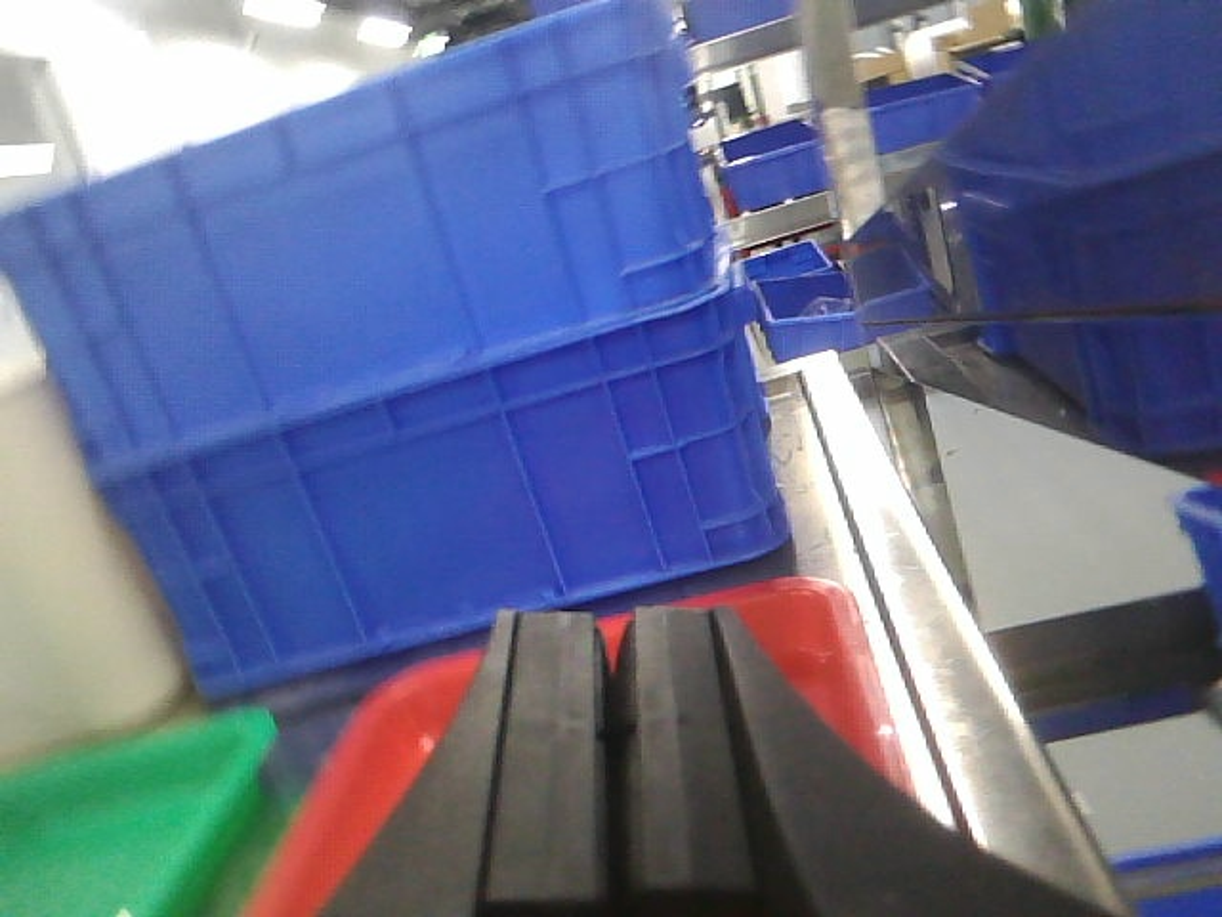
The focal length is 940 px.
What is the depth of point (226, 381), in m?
0.57
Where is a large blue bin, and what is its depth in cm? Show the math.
Location: (451, 214)
Edge pixels: (50, 358), (685, 132)
Size in the image = √((685 - 50)² + (358 - 132)²) = 674 px
Actual size ≈ 40.4 cm
Distance from the camera = focal length · actual size / size in the image = 940 · 40.4 / 674 = 56.3 cm
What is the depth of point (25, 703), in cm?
63.0
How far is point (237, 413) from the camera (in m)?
0.57
